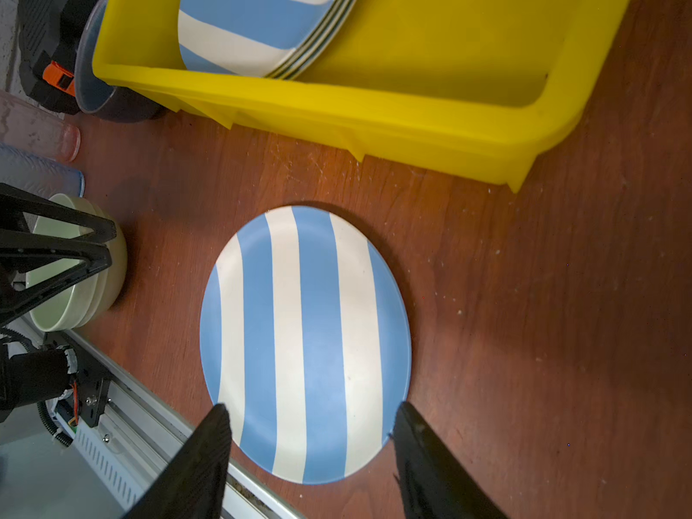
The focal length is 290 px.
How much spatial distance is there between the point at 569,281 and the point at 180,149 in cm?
38.3

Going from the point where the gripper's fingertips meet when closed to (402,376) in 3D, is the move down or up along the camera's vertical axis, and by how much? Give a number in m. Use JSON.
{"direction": "down", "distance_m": 0.023}

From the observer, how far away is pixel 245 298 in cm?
26.2

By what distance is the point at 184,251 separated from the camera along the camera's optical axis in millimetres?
313

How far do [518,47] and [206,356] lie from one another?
32.8 cm

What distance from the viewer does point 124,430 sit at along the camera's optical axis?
1.083 ft

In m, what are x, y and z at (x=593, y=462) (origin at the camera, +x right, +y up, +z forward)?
(0.126, -0.098, 0.170)

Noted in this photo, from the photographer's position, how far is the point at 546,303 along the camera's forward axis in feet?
0.595

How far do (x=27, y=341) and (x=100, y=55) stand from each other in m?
0.384

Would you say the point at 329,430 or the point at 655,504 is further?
the point at 329,430

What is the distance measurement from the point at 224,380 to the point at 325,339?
115mm

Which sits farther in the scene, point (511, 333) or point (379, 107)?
point (511, 333)

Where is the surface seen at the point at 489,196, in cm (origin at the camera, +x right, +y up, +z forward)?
(8.9, 3.7, 19.6)

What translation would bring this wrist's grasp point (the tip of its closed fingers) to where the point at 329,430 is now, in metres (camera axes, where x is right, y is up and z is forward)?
(-0.001, -0.070, 0.125)

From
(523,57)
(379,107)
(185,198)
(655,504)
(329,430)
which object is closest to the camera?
(379,107)

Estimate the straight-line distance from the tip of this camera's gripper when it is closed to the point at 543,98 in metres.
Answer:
0.123

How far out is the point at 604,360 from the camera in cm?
17.1

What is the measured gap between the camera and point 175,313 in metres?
0.310

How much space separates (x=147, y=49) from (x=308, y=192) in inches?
8.59

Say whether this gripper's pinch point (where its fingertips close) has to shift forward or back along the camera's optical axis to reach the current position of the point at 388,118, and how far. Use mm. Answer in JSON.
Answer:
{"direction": "forward", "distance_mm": 26}

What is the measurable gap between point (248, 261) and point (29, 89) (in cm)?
47.5

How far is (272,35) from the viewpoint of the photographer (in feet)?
0.738

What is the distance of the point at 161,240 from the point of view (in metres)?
0.330

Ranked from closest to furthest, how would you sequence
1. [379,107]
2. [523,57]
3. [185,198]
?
[379,107] < [523,57] < [185,198]

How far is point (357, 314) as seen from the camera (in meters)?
0.218

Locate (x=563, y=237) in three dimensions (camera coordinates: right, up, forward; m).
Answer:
(0.121, 0.012, 0.181)

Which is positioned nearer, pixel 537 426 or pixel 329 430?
pixel 537 426
